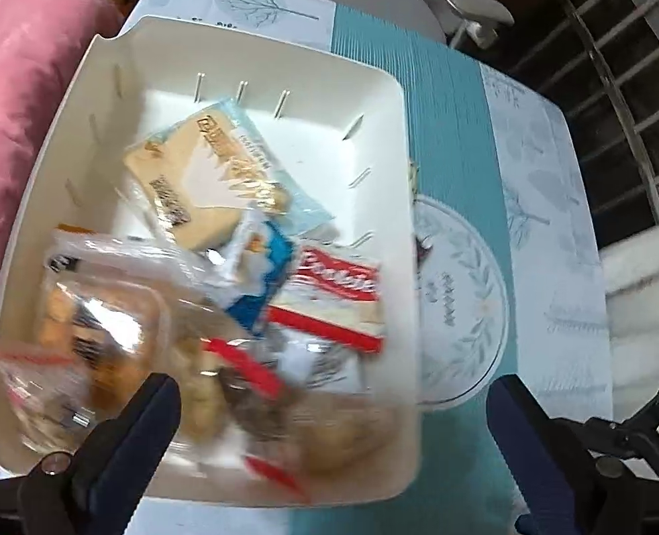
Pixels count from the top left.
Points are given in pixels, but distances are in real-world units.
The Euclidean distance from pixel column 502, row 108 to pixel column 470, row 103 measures 0.066 m.
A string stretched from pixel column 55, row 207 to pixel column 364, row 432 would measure 0.238 m.
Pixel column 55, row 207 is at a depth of 0.223 m.
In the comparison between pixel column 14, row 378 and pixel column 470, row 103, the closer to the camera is pixel column 14, row 378.
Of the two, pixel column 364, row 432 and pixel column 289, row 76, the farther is pixel column 289, row 76.
